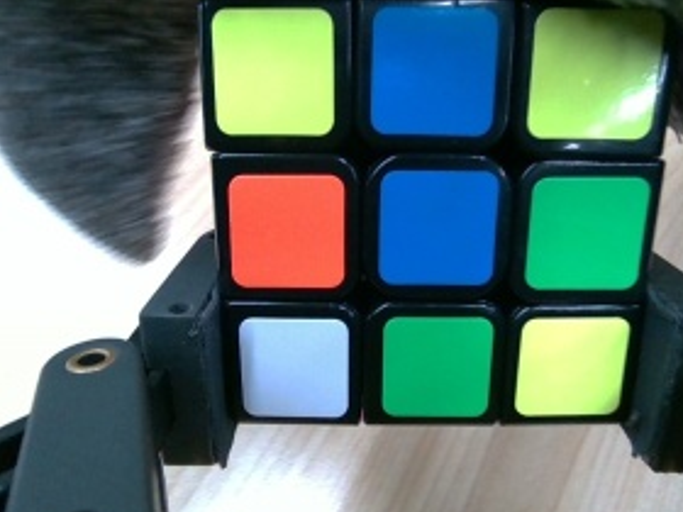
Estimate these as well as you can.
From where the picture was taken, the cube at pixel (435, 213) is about 7.4 cm away.
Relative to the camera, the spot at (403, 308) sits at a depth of 7.8 cm.
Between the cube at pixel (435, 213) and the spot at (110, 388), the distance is 4.8 cm.
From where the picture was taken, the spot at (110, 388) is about 6.5 cm away.
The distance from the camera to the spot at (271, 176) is 7.4 cm.
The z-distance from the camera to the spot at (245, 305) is 8.0 cm.
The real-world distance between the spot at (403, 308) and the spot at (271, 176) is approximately 2.7 cm.
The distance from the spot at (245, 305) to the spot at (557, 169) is 4.9 cm.
